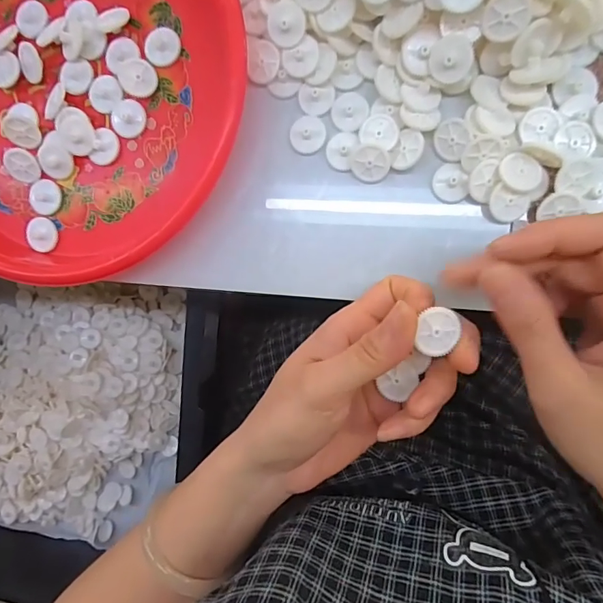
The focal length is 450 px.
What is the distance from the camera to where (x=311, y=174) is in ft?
0.854

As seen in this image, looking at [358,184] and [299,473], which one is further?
[358,184]

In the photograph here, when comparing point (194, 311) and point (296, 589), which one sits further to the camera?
point (194, 311)

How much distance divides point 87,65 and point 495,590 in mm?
357

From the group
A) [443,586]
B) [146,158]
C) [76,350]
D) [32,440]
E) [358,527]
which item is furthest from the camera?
[32,440]

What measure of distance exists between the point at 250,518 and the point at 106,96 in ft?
0.870

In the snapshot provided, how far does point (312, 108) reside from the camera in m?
0.260

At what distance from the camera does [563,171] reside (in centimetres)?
22.6

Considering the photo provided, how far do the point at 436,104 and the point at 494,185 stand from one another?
0.178 feet

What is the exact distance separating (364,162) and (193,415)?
0.877ft

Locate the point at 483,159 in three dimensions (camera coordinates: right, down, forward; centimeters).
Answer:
(9.6, -7.5, 23.5)

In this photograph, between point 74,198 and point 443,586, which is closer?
point 443,586

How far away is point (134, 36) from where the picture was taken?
0.890 feet

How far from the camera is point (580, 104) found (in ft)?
0.756

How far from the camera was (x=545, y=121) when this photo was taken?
0.761 ft

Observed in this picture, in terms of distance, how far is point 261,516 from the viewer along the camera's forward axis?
0.250m

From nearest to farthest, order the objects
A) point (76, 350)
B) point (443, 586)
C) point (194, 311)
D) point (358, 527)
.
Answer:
point (443, 586) < point (358, 527) < point (194, 311) < point (76, 350)

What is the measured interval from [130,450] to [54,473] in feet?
0.328

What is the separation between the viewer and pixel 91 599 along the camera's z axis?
279mm

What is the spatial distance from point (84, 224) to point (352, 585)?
0.256 m

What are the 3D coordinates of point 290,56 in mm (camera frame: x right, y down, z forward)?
(-6, -139, 254)

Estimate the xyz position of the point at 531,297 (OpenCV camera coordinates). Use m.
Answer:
(0.093, -0.002, 0.182)

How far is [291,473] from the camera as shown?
0.763 feet
